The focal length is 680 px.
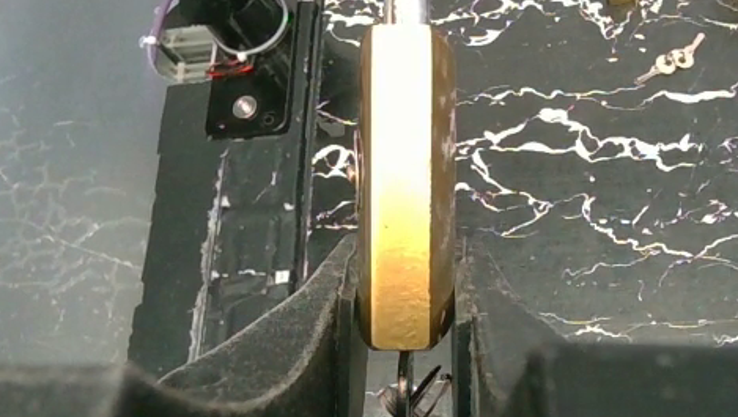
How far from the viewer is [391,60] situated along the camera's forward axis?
0.323 feet

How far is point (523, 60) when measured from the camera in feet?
1.678

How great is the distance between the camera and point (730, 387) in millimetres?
32

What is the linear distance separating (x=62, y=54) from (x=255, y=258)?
294mm

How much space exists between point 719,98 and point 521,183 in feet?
0.507

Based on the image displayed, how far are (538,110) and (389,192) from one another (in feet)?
1.372

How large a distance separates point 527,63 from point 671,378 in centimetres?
50.3

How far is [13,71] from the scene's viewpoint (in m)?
0.658

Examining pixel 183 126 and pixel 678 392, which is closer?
pixel 678 392

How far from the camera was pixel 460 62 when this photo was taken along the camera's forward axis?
1.730 feet

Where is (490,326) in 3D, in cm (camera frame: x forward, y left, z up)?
(9.2, -1.6, -1.6)

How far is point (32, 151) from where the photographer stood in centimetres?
61.6

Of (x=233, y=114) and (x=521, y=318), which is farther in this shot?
(x=233, y=114)

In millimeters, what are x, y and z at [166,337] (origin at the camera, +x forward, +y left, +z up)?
(515, 144, -92)

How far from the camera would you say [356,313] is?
11.7 centimetres

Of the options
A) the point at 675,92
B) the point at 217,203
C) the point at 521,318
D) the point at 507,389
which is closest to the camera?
the point at 507,389

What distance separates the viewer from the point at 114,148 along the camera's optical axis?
1.943 ft

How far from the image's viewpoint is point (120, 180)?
57.9 cm

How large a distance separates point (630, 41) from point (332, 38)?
23.9cm

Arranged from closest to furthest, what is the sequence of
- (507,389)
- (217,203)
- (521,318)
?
1. (507,389)
2. (521,318)
3. (217,203)

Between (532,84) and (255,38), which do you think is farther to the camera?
(255,38)

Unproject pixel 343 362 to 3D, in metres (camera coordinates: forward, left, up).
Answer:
(0.115, 0.004, -0.025)

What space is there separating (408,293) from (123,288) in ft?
1.583
